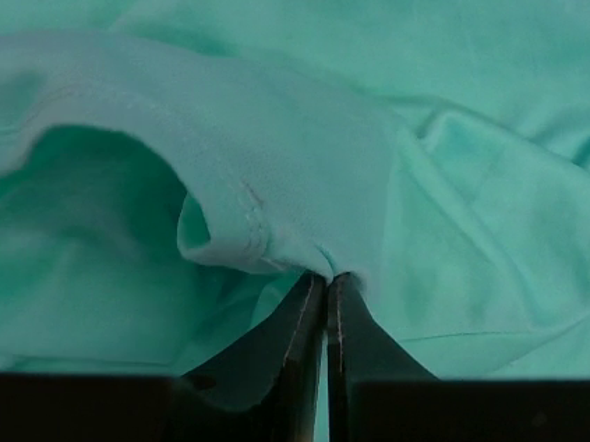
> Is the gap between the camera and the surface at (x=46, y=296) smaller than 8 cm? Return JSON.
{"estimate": false}
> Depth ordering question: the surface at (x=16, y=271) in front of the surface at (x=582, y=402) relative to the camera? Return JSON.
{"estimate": false}
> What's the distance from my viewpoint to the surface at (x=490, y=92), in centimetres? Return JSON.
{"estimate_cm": 23.5}
